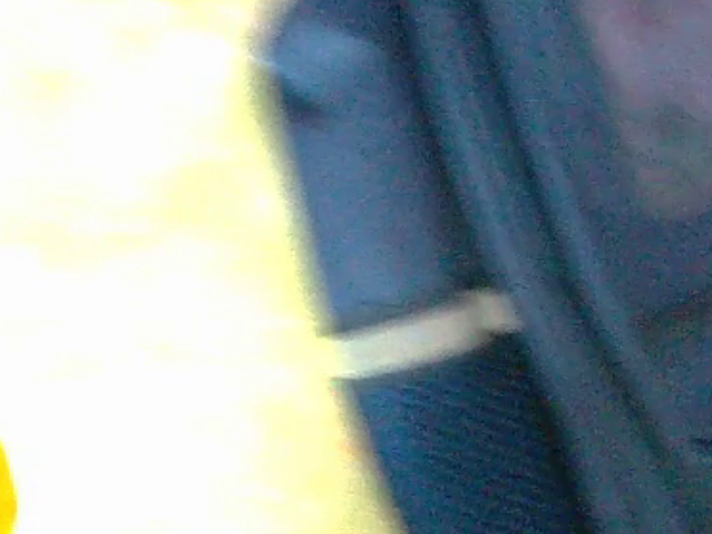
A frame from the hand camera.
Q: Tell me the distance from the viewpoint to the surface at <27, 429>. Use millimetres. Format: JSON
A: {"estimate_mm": 191}
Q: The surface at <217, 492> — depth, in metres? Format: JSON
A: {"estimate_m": 0.205}
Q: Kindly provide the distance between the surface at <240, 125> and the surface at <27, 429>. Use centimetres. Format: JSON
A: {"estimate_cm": 9.6}
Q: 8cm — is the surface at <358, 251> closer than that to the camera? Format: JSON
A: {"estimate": false}
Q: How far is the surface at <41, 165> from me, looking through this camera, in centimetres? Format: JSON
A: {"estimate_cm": 19.6}
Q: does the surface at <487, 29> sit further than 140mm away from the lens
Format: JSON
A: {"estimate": true}
